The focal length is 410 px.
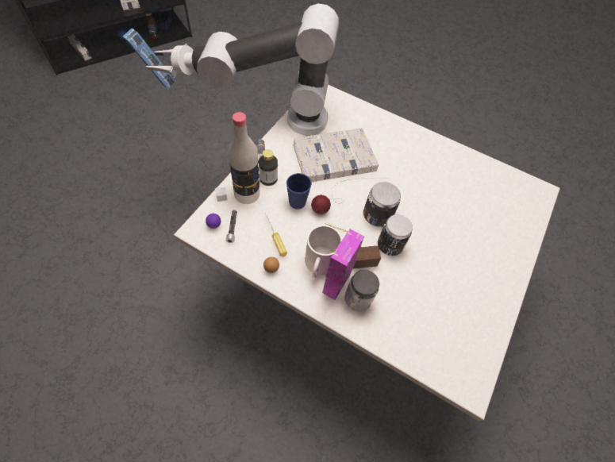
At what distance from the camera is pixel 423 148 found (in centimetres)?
134.7

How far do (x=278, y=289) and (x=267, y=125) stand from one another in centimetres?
135.3

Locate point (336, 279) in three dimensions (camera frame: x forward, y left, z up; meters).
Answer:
(0.954, -0.069, -0.114)

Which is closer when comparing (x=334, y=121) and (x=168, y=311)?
(x=334, y=121)

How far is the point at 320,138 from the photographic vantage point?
1297mm

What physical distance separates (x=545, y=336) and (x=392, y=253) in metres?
1.012

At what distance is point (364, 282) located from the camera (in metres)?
0.962

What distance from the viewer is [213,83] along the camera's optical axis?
1.157 meters

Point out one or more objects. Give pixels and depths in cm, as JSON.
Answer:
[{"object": "box", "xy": [342, 263], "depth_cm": 88.1}, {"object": "bolt", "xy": [232, 228], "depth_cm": 111.8}, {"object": "mug", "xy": [322, 244], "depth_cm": 111.5}]

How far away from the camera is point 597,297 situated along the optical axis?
5.879 ft

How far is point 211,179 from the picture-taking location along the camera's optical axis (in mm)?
1985

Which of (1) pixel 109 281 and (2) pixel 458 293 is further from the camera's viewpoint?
(1) pixel 109 281

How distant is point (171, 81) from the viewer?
1.321 meters

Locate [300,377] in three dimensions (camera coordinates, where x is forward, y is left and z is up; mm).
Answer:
(1533, 27, -552)

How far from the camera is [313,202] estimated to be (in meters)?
1.150

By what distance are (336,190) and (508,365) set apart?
1032mm

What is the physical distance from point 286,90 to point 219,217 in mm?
1462

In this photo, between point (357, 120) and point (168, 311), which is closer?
point (357, 120)
